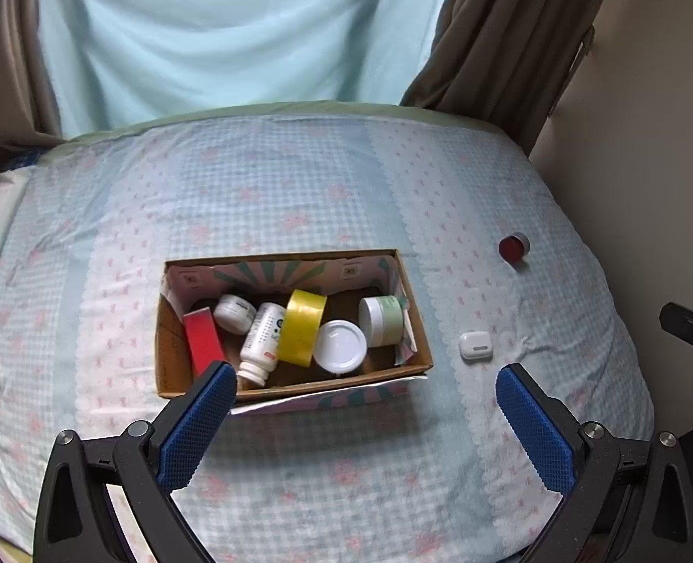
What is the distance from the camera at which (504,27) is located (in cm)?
53.7

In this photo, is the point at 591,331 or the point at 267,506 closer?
the point at 267,506

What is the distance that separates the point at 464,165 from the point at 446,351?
467 millimetres

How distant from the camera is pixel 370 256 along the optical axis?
41.2 cm

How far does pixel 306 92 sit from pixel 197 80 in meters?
0.371

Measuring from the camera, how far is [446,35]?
602mm

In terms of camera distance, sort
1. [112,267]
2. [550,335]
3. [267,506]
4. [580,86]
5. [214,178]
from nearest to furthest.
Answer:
[267,506], [112,267], [550,335], [214,178], [580,86]

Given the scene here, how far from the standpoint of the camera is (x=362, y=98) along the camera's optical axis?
0.953 meters

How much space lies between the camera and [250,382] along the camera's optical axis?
0.368 m

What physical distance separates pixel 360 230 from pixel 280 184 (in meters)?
0.180

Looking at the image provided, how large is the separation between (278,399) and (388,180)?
1.570 feet

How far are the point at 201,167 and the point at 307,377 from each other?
0.466 metres

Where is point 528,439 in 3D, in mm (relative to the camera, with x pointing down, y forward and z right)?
(53, 79, 59)

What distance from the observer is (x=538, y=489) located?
1.099ft

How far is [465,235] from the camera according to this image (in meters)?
0.570

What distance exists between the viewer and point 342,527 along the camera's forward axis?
302 mm

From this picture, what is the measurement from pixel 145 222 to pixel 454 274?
0.575 m

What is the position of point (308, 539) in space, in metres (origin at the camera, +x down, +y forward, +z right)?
(0.324, 0.287, -0.055)

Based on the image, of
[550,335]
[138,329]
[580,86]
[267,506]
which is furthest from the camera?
[580,86]

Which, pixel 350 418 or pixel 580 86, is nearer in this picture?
pixel 350 418

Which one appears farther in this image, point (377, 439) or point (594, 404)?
point (594, 404)

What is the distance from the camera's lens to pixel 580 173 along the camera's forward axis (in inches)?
28.72

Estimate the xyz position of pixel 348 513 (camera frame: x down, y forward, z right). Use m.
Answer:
(0.295, 0.313, -0.004)
